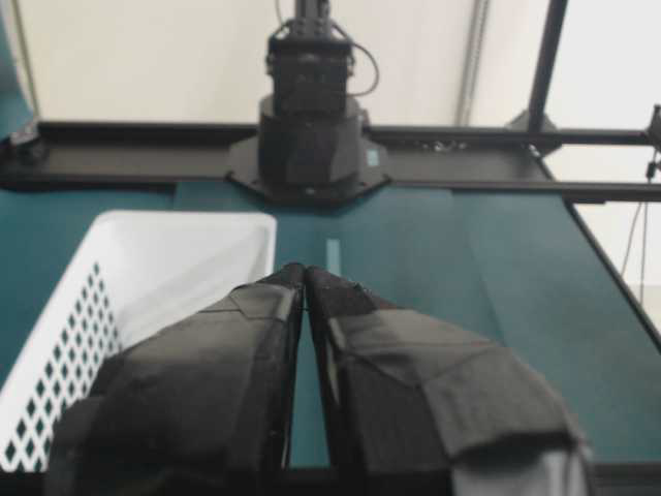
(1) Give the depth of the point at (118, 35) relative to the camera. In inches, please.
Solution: 52.4 in
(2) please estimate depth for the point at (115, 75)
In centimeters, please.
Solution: 138.0 cm
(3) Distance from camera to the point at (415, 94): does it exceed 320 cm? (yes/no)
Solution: No
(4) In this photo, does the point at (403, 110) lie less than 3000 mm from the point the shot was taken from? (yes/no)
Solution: Yes
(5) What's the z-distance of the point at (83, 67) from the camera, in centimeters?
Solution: 137.5 cm
